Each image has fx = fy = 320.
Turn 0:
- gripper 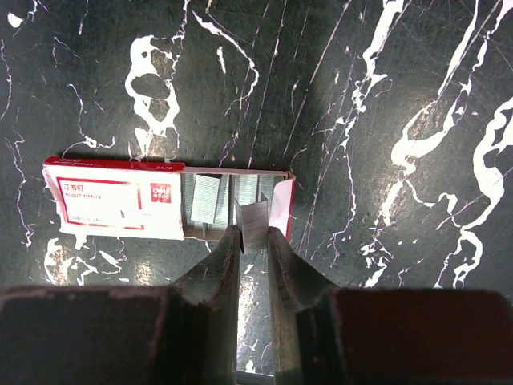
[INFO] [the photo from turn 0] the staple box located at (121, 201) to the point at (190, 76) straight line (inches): 2.7
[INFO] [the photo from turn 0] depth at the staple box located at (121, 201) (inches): 6.2
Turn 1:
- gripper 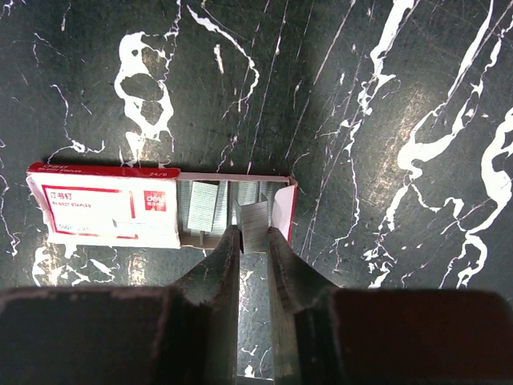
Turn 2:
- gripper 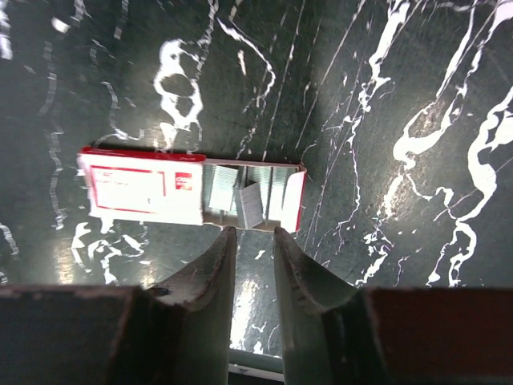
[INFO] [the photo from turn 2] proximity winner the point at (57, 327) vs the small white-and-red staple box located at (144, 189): point at (57, 327)
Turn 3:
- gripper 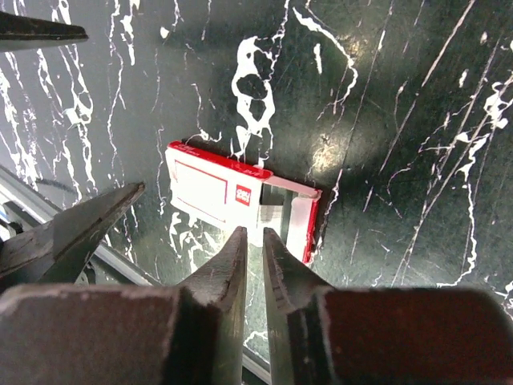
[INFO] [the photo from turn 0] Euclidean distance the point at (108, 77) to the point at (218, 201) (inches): 3.0
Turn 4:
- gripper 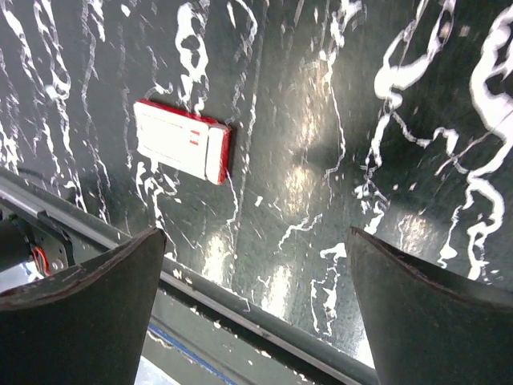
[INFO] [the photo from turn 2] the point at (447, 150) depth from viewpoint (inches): 6.6
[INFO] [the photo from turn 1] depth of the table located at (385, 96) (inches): 5.3
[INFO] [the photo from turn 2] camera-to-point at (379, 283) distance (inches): 8.2
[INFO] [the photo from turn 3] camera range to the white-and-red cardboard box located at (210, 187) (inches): 6.8
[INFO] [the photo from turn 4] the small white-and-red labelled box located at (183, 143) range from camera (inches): 8.5
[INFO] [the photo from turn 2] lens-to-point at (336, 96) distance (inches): 6.3
